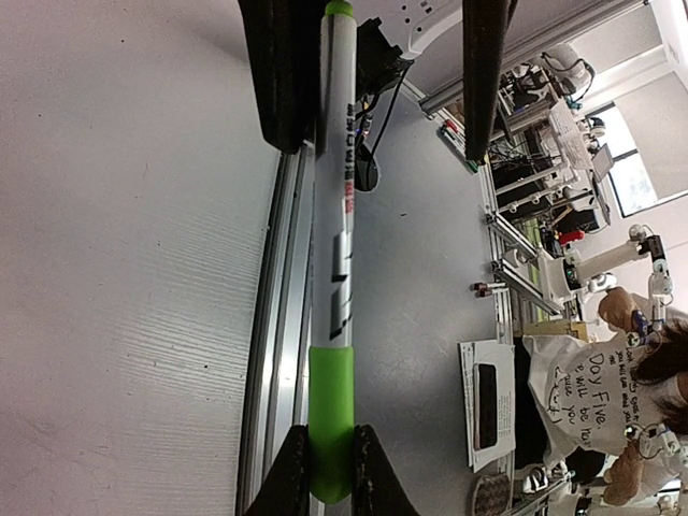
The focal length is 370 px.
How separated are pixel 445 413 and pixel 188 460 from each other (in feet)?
1.254

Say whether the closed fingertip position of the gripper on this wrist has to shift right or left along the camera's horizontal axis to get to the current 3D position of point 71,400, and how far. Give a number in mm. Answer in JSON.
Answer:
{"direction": "left", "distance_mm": 213}

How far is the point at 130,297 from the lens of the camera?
0.939 feet

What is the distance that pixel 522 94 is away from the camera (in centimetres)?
271.8

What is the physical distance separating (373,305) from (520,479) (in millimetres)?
586

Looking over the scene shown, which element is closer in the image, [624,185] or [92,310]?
[92,310]

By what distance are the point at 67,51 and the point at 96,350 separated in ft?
1.048

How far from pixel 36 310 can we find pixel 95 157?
0.153 meters

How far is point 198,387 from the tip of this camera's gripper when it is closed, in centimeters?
25.4

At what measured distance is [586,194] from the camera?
8.863 ft

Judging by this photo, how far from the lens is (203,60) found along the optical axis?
40.8 centimetres

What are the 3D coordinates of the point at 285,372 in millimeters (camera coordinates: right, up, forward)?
(-50, -123, 355)

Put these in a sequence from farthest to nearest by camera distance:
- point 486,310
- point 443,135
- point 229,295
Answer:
1. point 443,135
2. point 486,310
3. point 229,295

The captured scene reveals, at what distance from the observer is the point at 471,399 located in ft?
1.773

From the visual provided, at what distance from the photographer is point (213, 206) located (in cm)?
36.7

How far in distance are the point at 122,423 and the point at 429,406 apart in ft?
1.322

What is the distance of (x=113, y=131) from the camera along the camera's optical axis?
1.017ft

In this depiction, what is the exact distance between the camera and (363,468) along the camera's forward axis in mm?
70

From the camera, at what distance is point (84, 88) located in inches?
11.61

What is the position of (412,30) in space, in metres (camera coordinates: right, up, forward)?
(0.093, 0.263, 0.376)

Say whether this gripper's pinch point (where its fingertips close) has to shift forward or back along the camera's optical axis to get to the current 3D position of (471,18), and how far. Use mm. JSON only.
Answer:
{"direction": "back", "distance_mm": 32}

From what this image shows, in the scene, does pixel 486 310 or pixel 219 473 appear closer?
pixel 219 473

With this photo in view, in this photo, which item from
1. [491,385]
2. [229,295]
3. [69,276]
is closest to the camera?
[69,276]

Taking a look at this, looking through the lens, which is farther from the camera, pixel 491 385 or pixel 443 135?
pixel 443 135

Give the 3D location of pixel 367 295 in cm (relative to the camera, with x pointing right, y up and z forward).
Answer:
(4.2, -5.6, 46.6)

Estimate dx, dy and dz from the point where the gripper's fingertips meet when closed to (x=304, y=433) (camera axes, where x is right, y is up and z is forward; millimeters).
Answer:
(-8, 6, -9)

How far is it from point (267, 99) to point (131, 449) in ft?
0.997
